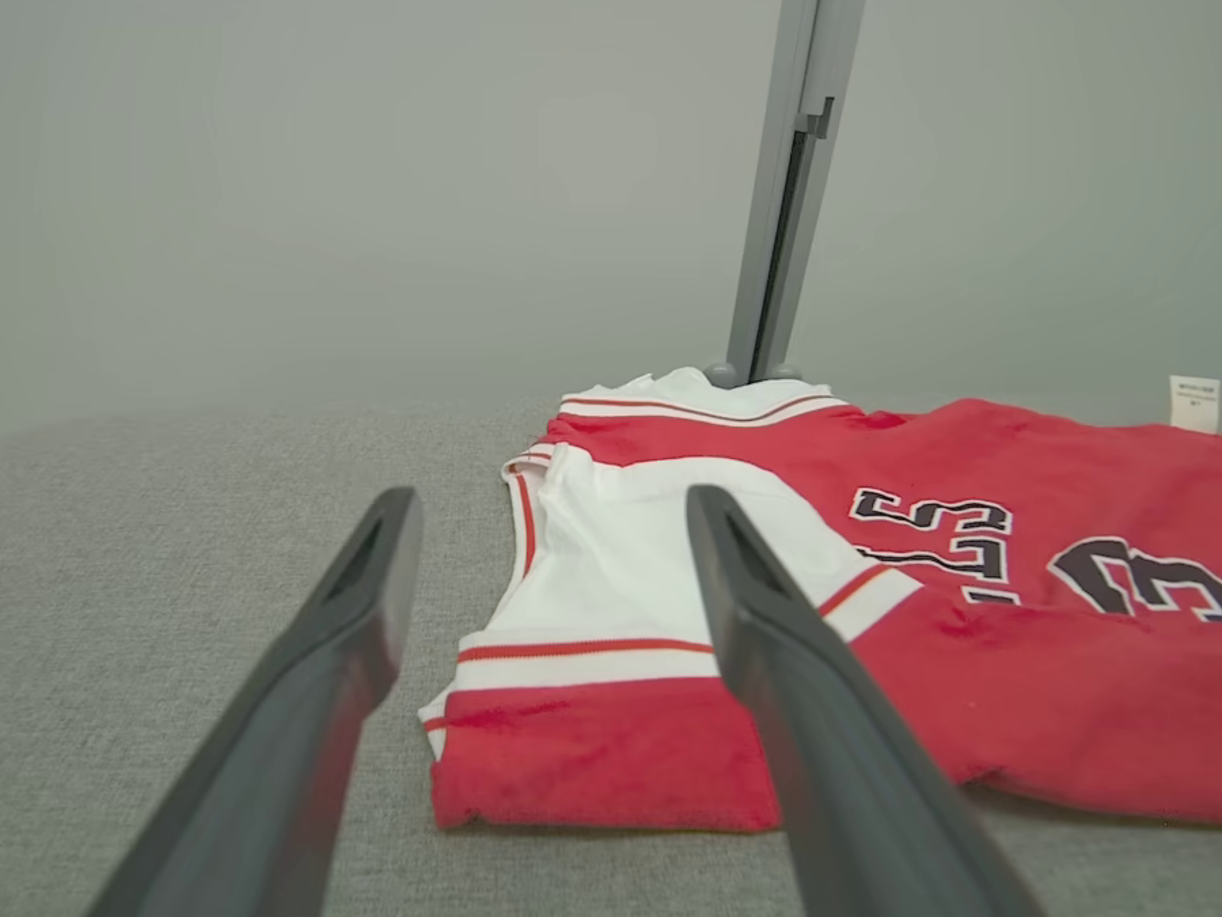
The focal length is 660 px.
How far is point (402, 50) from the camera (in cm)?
57.0
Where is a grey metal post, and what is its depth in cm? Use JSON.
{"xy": [790, 226], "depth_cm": 67.1}
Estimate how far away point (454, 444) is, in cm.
34.8
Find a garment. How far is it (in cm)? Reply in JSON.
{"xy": [1128, 602], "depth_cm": 23.5}
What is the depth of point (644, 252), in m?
0.673
